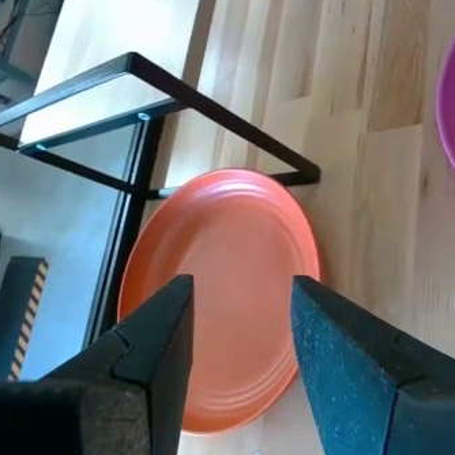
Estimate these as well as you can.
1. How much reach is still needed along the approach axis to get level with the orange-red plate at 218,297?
about 22 cm
